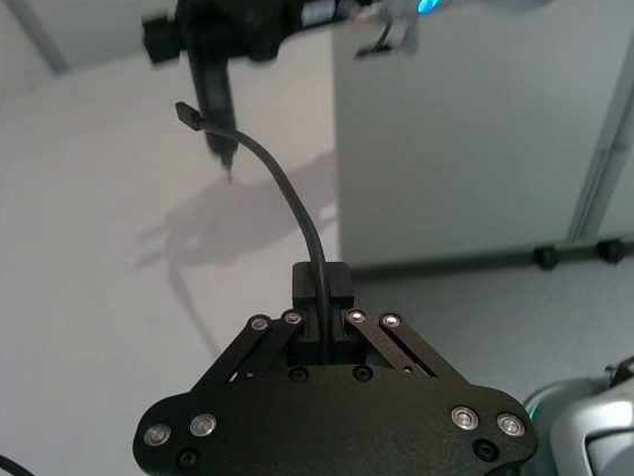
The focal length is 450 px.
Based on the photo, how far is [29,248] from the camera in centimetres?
41.7

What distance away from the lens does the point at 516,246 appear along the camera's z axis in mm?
1173

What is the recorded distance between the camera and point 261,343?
0.151 metres

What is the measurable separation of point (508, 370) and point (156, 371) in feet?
3.179

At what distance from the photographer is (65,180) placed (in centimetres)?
48.6

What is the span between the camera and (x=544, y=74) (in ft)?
2.569

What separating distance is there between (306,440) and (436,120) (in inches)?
32.84

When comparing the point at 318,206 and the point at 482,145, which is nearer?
the point at 318,206

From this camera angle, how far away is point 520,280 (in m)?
1.203

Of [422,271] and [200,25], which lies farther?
[422,271]

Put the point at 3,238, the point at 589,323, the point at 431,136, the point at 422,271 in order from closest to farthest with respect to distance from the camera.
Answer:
the point at 3,238, the point at 431,136, the point at 589,323, the point at 422,271

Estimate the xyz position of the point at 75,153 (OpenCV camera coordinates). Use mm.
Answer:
(-289, -102, 523)

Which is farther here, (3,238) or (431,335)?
(431,335)

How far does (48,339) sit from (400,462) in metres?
0.328

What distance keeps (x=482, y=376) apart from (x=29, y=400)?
983 millimetres

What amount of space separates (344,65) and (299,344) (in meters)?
0.704

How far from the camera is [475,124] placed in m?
0.866

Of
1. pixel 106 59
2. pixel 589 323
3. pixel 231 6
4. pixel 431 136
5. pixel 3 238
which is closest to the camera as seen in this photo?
pixel 231 6

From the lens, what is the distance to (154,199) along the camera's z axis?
1.393 ft

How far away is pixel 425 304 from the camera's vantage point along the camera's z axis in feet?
3.955

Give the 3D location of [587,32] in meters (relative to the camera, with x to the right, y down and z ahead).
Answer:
(0.440, -0.334, 0.723)

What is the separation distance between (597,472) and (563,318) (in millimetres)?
548

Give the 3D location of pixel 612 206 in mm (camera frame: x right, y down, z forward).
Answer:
(689, -73, 1050)
